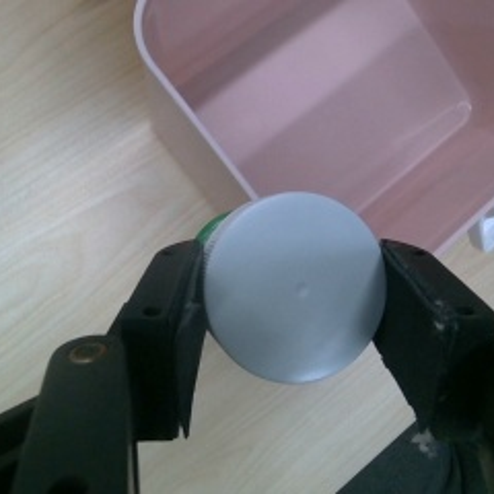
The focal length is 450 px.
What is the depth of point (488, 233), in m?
0.22
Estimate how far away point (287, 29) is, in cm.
30.4
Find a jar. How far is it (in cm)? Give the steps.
Pixel: (295, 287)
Endpoints: (295, 192), (295, 383)
Size in pixels = 383 - 192 = 191 px
True size ≈ 4.0 cm
Distance from the camera = focal length * true size / size in pixels = 450 * 4.0 / 191 = 9.4 cm
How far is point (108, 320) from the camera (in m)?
0.29
